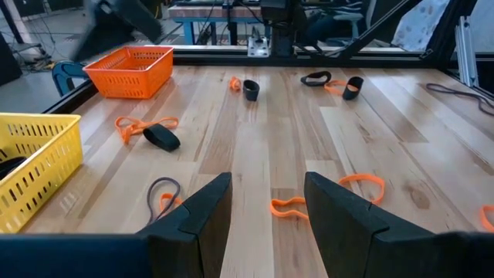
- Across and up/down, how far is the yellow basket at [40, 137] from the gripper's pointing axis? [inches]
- left 10.1 in, then down 1.6 in
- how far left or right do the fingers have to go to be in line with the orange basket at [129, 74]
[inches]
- left 8.3 in
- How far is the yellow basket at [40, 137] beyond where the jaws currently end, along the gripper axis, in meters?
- about 0.178 m
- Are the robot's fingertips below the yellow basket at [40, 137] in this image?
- yes
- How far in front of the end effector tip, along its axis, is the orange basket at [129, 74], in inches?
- about 13.0 in
